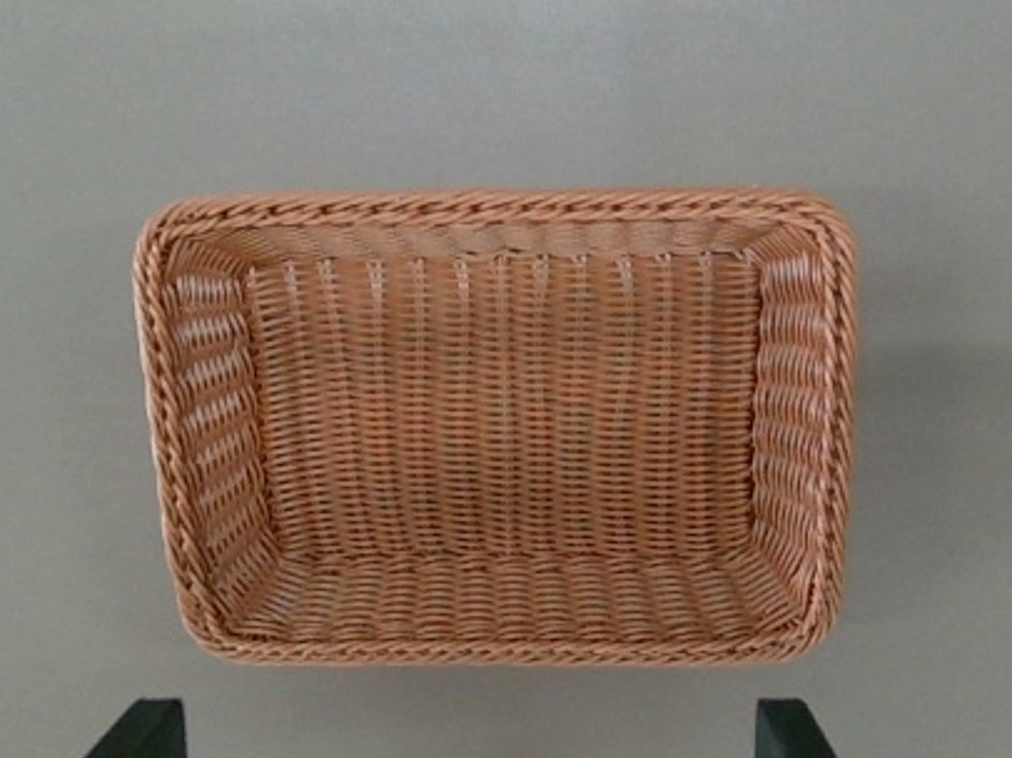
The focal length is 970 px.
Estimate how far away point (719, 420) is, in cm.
52.4
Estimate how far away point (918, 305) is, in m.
0.508
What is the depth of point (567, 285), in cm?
50.8
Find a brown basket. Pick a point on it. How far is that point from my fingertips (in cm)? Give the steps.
Where the fingertips would meet: pixel (473, 720), depth ≈ 16.4 cm
Brown basket: pixel (489, 210), depth ≈ 44.8 cm
Forward = object depth - fingertip depth = 44.8 - 16.4 = 28.4 cm
Right of the fingertips ≈ -1.0 cm
Down from the fingertips ≈ -12.9 cm
Straight-line distance = √(forward² + right² + down²) = √(28.4² + (-1.0)² + (-12.9)²) = 31.2 cm
